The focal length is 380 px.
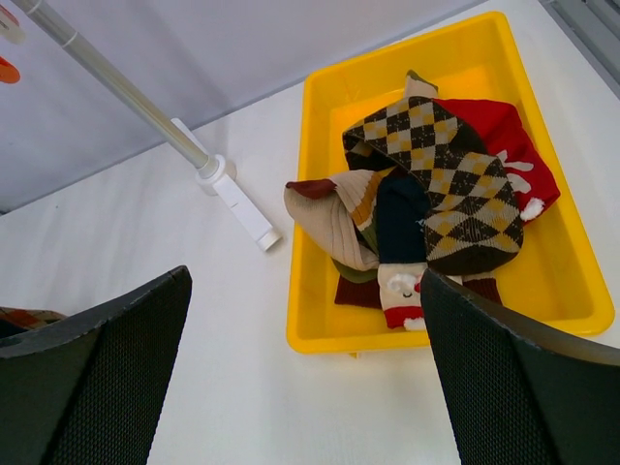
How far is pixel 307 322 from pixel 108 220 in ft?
1.523

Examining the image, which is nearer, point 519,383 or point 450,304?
point 519,383

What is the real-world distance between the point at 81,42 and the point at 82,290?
0.369 m

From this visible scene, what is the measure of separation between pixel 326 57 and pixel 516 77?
33.1 centimetres

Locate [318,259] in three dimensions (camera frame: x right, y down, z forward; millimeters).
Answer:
(7, 29, 405)

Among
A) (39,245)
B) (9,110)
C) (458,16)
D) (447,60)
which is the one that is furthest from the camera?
(39,245)

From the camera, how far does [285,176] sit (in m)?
0.524

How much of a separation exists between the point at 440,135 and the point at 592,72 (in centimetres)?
19.9

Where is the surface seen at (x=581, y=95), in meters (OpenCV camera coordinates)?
(0.289, -0.146, 0.401)

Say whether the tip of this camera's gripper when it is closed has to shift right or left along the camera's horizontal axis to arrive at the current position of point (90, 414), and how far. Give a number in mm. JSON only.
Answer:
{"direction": "left", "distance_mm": 46}

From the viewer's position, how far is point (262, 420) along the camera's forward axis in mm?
372

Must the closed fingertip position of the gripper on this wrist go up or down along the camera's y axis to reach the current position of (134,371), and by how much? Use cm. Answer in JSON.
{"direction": "down", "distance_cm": 2.0}

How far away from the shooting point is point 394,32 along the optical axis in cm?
59.3

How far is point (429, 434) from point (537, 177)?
230mm

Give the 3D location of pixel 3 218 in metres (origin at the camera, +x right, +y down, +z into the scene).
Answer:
(-0.669, -0.030, 0.815)

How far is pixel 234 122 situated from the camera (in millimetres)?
633

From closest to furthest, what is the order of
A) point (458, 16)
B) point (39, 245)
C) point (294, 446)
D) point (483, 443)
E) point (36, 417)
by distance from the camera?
1. point (36, 417)
2. point (483, 443)
3. point (294, 446)
4. point (458, 16)
5. point (39, 245)

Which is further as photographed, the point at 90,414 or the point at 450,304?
the point at 450,304

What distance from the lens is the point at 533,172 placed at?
31.9 cm

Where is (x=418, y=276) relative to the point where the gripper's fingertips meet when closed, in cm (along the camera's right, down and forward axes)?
(10.2, 2.3, 20.3)

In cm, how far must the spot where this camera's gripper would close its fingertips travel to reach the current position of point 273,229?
31.2

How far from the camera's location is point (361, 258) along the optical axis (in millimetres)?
360

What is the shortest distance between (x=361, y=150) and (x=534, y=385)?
0.379 metres

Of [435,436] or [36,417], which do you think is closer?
[36,417]

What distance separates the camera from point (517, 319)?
95mm

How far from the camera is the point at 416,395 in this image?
0.327 meters

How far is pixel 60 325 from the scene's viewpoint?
3.53 inches
